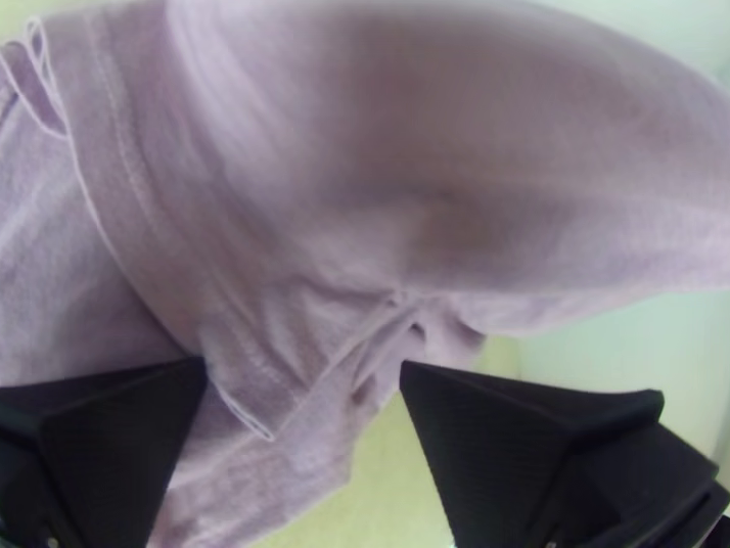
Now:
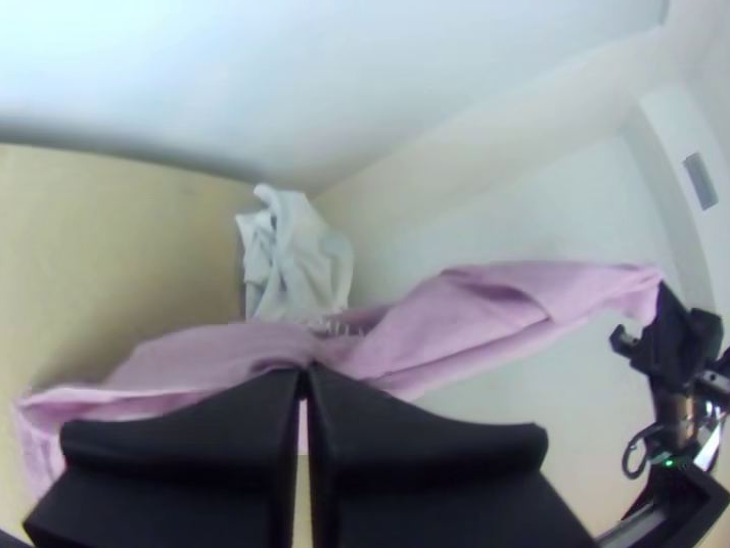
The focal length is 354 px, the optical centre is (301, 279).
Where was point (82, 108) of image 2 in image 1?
out of view
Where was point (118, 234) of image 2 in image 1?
out of view
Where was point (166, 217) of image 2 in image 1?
out of view
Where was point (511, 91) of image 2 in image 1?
out of view
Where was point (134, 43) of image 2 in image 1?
out of view
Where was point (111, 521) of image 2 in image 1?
on the gripper
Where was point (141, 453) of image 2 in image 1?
on the gripper
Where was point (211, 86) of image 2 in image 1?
out of view
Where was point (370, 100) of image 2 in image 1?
out of view
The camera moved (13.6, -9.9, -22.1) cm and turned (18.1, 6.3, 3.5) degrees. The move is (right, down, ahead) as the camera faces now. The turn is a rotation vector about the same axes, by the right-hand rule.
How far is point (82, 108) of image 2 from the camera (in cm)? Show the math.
Match in image 1: out of view, so can't triangulate
Depth by eye ≈ 41.7 cm
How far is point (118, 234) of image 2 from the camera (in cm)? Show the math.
Match in image 1: out of view, so can't triangulate
Depth by eye ≈ 39.3 cm
